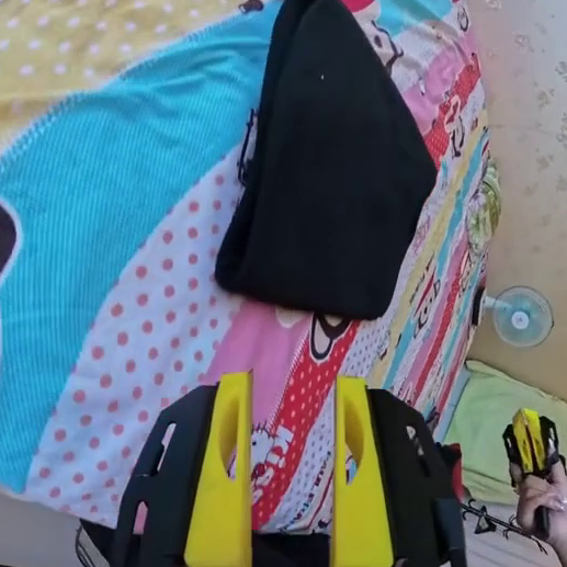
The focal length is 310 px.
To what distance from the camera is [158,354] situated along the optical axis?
236mm

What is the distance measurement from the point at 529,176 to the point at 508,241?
1.415ft

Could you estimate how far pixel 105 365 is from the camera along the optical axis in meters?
0.20

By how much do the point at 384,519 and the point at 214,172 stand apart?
0.901ft

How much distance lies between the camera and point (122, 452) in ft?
0.67

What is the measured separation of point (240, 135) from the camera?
0.28 metres

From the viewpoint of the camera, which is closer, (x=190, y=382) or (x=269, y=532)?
(x=190, y=382)

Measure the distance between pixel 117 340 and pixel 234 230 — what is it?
0.448ft

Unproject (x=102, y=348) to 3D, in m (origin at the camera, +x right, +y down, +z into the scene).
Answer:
(-0.132, 0.039, 0.200)

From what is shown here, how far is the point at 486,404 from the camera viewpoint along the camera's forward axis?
77.19 inches

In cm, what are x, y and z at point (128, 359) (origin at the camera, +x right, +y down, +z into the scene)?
(-11.9, 5.1, 21.6)

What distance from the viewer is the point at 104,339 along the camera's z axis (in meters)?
0.20

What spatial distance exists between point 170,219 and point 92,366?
0.411 feet

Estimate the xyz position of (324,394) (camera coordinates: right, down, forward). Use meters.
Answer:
(0.070, 0.187, 0.503)

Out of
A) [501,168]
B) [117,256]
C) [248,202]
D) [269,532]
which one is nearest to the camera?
[117,256]

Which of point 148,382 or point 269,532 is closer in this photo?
point 148,382

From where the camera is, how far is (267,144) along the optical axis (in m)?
0.29

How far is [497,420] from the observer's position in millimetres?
1866

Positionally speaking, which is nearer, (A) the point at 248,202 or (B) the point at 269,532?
(A) the point at 248,202

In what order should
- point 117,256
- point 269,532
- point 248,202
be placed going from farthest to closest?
1. point 269,532
2. point 248,202
3. point 117,256

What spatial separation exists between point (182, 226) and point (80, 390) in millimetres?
148

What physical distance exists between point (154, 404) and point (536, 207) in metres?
1.78

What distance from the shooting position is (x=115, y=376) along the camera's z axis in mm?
207
